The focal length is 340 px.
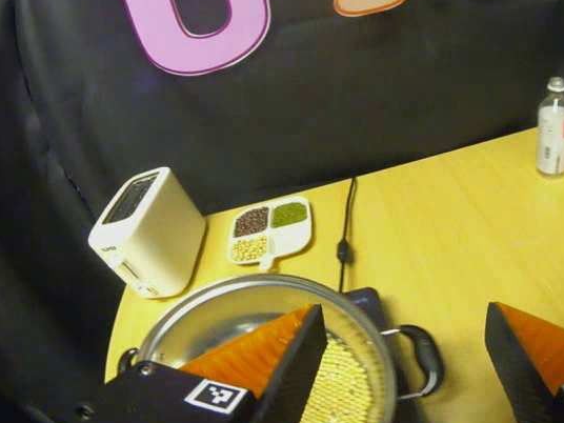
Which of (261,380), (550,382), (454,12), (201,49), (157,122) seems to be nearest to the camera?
(550,382)

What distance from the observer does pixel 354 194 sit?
60.2 centimetres

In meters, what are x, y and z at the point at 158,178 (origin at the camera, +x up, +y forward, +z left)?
(0.058, 0.587, 0.230)

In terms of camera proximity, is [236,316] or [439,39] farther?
[439,39]

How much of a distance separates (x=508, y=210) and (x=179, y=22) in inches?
25.78

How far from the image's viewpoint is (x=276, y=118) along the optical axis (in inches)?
23.11

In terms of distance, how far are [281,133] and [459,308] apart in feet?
1.47

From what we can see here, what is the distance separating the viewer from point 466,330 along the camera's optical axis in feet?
1.05

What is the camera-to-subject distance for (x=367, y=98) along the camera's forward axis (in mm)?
537

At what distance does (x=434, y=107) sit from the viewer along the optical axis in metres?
0.53

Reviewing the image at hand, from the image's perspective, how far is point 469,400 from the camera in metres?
0.25

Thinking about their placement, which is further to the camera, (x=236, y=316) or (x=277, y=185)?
(x=277, y=185)

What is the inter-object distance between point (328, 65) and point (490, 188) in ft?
1.19

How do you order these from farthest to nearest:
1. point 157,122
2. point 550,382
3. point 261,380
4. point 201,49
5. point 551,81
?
point 157,122 → point 201,49 → point 551,81 → point 261,380 → point 550,382

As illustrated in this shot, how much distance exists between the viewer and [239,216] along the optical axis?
0.66 meters

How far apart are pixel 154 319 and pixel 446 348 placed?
17.68 inches

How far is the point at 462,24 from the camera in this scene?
409 millimetres

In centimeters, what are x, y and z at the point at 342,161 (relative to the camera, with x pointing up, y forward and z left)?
(10.9, 63.5, -11.6)

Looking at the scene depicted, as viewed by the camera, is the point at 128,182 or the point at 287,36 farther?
the point at 128,182

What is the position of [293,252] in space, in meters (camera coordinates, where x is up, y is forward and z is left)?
(-0.072, 0.527, -0.015)

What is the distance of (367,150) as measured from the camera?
2.010 ft

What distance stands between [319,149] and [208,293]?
386 mm

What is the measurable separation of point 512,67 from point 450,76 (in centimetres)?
12.7
